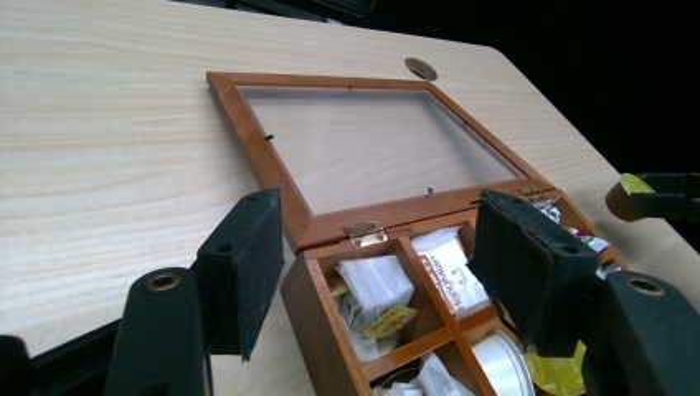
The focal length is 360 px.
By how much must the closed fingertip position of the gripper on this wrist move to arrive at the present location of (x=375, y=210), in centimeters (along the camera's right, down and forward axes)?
(0.7, 0.0, 11.5)

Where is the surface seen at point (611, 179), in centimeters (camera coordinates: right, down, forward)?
(36.7, -2.7, 49.9)

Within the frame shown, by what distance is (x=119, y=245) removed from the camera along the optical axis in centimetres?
20.2

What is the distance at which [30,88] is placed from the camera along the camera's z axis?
0.792ft

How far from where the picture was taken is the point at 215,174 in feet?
0.840

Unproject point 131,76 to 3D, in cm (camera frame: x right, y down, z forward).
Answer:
(-17.3, -9.6, 28.1)

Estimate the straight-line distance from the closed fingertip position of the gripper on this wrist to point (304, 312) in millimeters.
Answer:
102

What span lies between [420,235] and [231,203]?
0.421 feet

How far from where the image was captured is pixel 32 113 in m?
0.231

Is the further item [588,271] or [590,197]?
[590,197]

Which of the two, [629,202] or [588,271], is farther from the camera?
[629,202]

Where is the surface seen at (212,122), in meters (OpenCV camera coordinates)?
(-0.110, -0.060, 0.284)

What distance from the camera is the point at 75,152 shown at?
225mm

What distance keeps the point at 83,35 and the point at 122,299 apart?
0.763ft

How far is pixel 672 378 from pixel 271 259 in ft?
0.253

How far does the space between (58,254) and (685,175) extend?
0.529 metres

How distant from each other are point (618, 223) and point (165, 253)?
486 mm

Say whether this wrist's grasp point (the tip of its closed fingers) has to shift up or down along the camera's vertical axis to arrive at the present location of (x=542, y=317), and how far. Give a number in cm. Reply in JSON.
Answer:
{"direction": "down", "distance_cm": 1.7}

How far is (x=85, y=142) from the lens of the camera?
0.232 metres

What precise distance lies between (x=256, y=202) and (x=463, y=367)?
0.493 ft

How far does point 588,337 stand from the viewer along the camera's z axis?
0.227ft

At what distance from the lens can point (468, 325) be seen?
196mm

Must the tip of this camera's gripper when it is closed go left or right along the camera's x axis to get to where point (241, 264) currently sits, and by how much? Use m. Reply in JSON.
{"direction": "left", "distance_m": 0.031}

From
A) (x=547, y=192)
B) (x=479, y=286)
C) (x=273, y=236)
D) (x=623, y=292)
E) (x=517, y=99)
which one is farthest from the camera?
(x=517, y=99)

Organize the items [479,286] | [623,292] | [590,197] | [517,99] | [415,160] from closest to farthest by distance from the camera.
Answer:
[623,292] → [479,286] → [415,160] → [590,197] → [517,99]

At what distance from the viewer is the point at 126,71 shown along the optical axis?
0.926 ft

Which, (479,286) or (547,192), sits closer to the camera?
(479,286)
